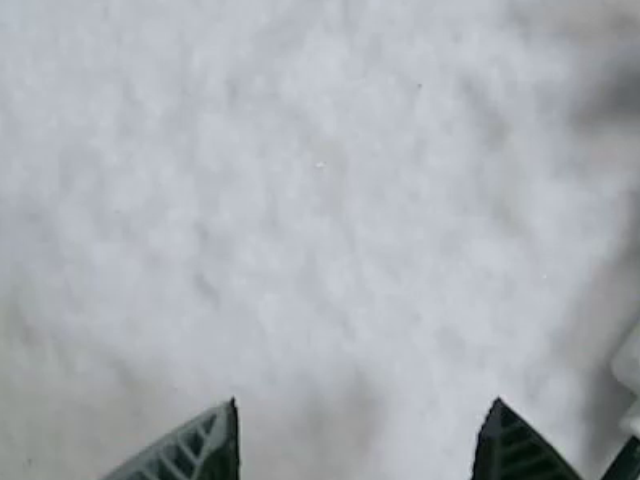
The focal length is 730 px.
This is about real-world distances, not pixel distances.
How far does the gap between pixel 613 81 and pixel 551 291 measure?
44 mm

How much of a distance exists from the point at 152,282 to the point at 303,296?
34mm

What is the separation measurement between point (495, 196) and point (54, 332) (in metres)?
0.099

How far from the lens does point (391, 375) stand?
147 millimetres

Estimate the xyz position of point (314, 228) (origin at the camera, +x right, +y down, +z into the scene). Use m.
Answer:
(-0.001, -0.002, 0.156)

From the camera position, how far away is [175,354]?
0.154 m

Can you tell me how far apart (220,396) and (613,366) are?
75mm

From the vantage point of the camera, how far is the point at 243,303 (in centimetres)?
15.4

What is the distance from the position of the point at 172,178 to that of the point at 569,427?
96 millimetres

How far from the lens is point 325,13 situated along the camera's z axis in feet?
0.547

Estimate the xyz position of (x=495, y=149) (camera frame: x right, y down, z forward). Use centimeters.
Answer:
(3.5, -1.8, 15.4)

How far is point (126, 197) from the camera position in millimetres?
164

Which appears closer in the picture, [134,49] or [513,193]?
[513,193]

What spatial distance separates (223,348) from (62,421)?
39mm

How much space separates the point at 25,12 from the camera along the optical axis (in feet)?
0.589

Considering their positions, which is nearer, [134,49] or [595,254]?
[595,254]

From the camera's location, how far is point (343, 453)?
0.145 meters

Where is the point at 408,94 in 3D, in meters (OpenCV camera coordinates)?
(0.018, -0.031, 0.160)

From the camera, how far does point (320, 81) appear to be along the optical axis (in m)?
0.163

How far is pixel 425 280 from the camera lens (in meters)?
0.150
